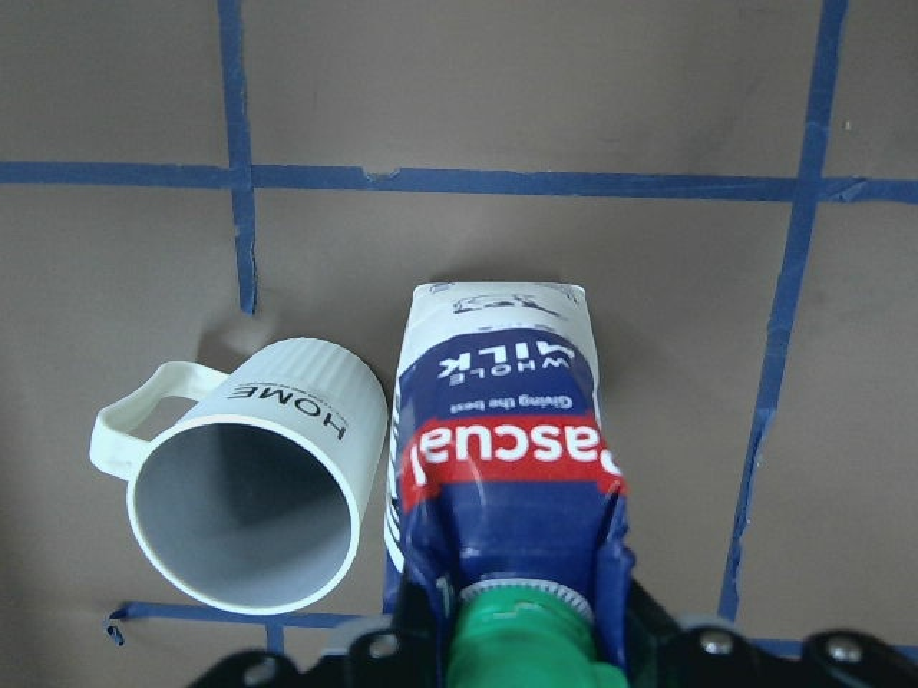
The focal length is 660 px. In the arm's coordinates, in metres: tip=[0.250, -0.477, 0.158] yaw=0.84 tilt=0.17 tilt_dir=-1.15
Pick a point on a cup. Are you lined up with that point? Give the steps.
Cup: pixel (250, 493)
Spot straight below the gripper: (512, 383)
Gap right in the picture ≈ -0.119 m
Gap up in the picture ≈ -0.042 m
Picture right, in the arm's axes = (cos(yaw), sin(yaw)) = (cos(0.84), sin(0.84)) = (0.667, 0.745)
Picture up, in the arm's axes = (-sin(yaw), cos(yaw)) = (-0.745, 0.667)
Move = gap right * picture right + gap up * picture up = -0.119 * (0.667, 0.745) + (-0.042) * (-0.745, 0.667) = (-0.048, -0.117) m
Goal = tip + move = (0.250, -0.477) + (-0.048, -0.117) = (0.202, -0.594) m
Length of the move = sqrt((-0.048)^2 + (-0.117)^2) = 0.126 m
Lined up (within 0.02 m)? 0.126 >= 0.02, so no
